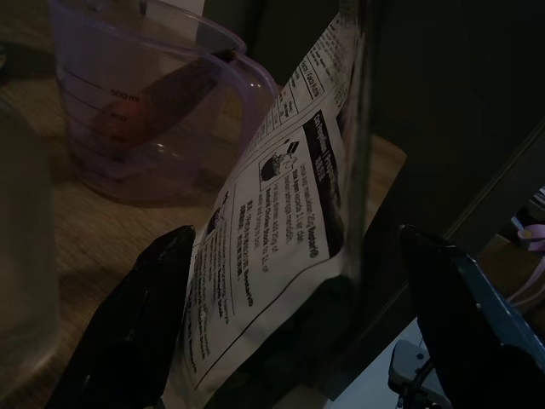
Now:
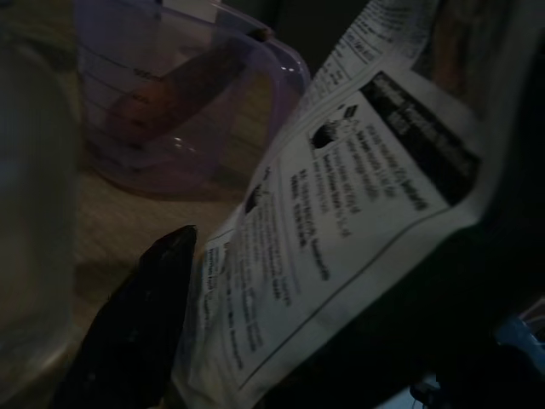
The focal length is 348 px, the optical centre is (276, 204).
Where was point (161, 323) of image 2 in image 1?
on the gripper
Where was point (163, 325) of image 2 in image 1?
on the gripper
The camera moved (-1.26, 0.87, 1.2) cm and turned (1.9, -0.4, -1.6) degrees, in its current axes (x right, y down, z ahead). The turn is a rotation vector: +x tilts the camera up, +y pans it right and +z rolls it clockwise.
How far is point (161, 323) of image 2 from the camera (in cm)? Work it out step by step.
In image 1: it moves with the camera, so can't triangulate
Depth by eye ≈ 7.4 cm
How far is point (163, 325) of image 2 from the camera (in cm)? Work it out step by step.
In image 1: it moves with the camera, so can't triangulate
Depth by eye ≈ 7.4 cm
